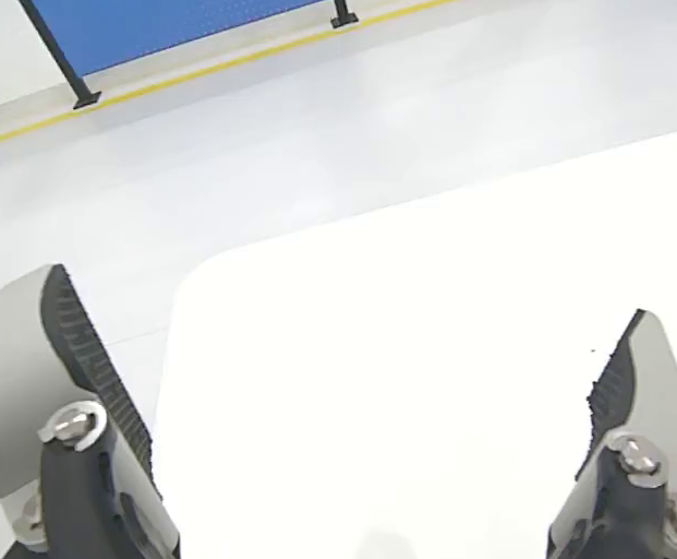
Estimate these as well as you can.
How far away does the spot at (96, 79) sit from the point where this was shot? Tell me briefly.
That's 8.3 feet.

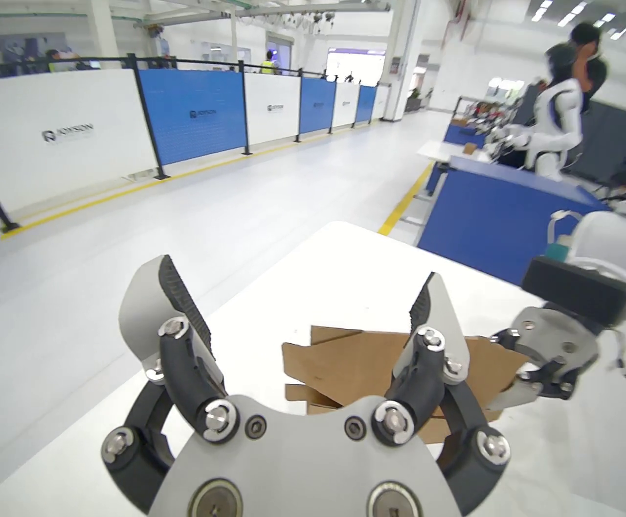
How far away does the spot at (443, 15) sit from the point where this was shot? Tell me briefly.
That's 15.5 feet.

